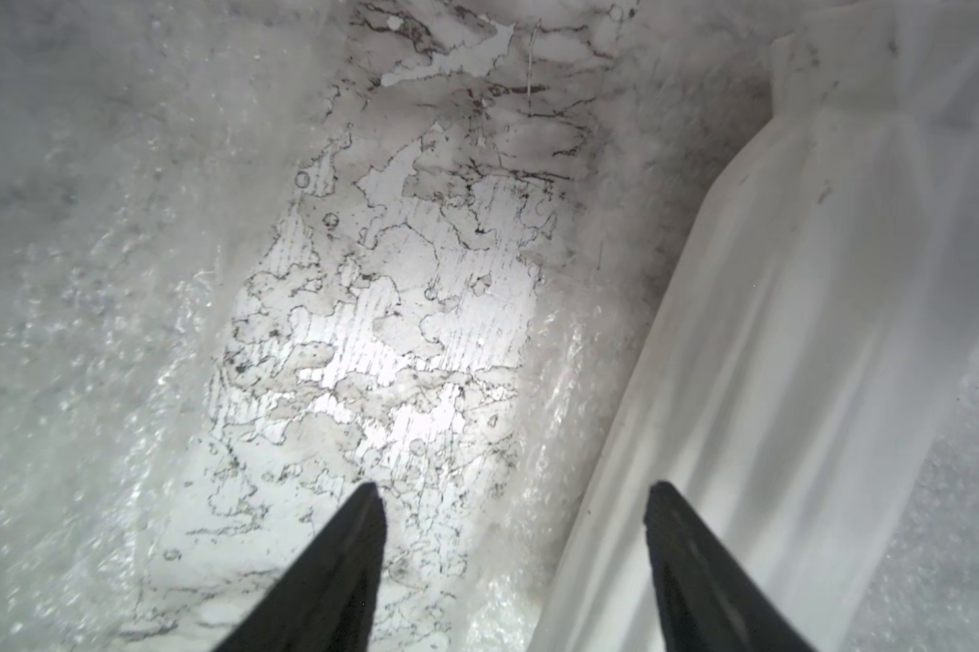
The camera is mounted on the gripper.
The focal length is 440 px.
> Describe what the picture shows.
Two dark gripper fingers reach in over a shiny, whitish-grey surface with dark, irregular markings, beside a long piece of smooth, translucent white material and areas of grainy, glistening texture.
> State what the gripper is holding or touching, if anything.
The gripper doesn't appear to be holding anything, though one of its fingers is over the white, translucent material.
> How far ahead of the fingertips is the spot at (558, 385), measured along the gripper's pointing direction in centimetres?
8.1 centimeters.
